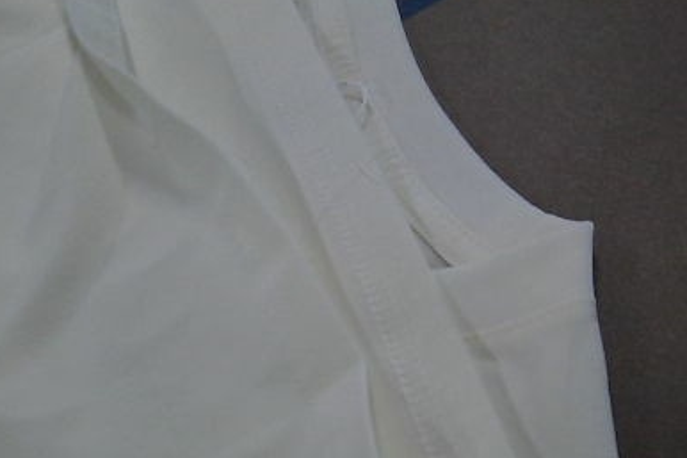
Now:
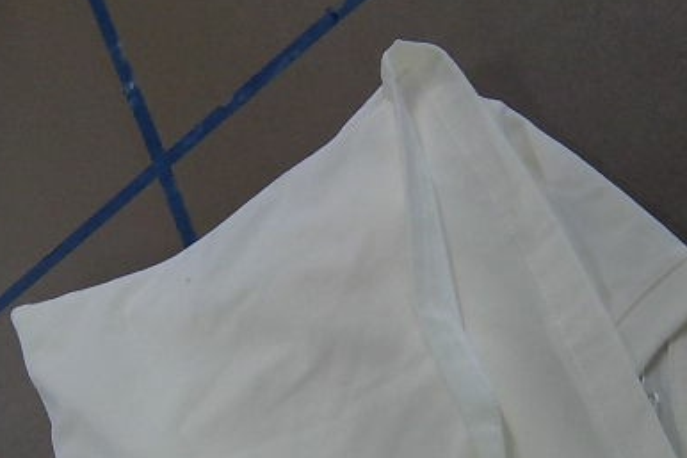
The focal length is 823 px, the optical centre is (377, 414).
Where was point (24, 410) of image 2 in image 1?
out of view
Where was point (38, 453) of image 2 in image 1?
out of view
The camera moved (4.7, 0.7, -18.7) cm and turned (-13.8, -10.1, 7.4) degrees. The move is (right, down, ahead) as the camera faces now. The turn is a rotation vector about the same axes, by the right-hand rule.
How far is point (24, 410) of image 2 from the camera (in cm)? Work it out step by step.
Same point in image 1: out of view, so can't triangulate
Estimated depth ≈ 49.8 cm
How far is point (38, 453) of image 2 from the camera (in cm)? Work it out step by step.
Same point in image 1: out of view, so can't triangulate
Estimated depth ≈ 48.7 cm
